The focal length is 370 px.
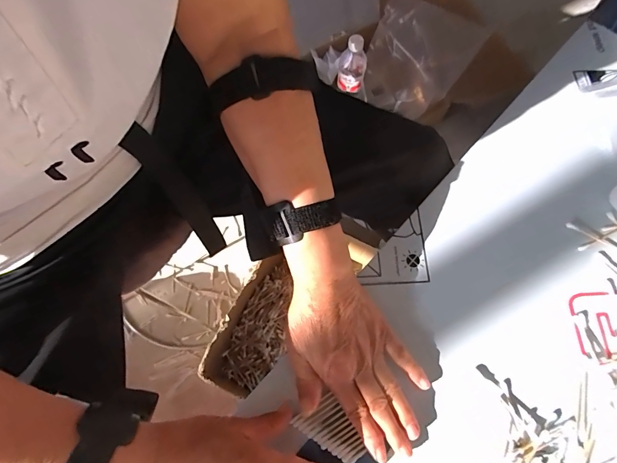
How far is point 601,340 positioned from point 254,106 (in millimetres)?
382

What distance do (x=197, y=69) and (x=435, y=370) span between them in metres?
0.336

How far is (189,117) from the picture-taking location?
1.100ft

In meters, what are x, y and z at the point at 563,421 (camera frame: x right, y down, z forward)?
(0.230, 0.171, 0.312)

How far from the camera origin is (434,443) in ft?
1.025

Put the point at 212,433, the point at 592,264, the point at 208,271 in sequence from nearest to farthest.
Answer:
the point at 212,433 < the point at 592,264 < the point at 208,271

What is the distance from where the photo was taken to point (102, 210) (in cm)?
30.5

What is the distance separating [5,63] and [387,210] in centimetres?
38.0

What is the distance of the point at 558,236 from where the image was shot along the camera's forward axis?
38.7 cm

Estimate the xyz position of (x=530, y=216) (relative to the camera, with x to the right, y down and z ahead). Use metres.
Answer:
(0.258, -0.018, 0.415)

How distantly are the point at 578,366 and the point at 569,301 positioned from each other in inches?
2.47

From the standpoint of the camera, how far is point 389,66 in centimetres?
101.4

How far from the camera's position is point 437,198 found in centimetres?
40.4

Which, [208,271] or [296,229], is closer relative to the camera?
[296,229]

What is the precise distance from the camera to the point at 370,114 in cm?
43.0

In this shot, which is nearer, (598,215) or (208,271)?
(598,215)

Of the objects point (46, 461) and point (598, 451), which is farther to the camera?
point (598, 451)

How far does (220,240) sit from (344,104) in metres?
0.218

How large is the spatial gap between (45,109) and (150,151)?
0.136 m

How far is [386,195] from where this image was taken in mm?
456

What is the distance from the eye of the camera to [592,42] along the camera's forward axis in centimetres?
47.9

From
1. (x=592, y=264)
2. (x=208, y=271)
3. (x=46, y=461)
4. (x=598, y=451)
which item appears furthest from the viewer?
(x=208, y=271)

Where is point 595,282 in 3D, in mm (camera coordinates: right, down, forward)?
(293, 52, 358)
